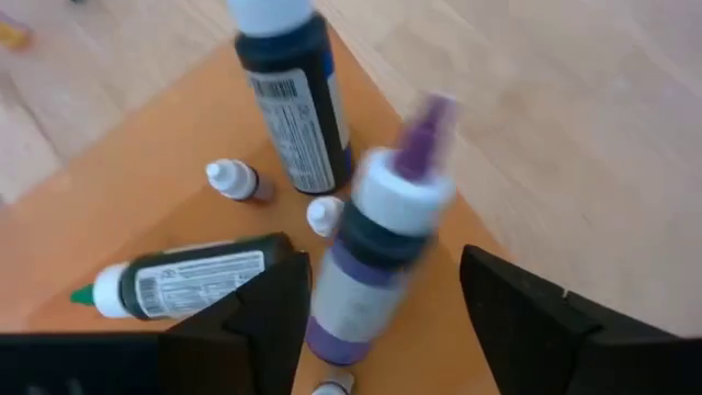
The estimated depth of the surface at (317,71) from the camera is 126 millimeters.
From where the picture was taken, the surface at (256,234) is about 189 millimeters away.
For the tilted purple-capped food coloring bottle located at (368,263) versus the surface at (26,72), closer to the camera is the tilted purple-capped food coloring bottle located at (368,263).
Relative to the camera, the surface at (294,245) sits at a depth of 185 millimeters.
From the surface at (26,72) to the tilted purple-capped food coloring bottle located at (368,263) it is 269 millimeters.
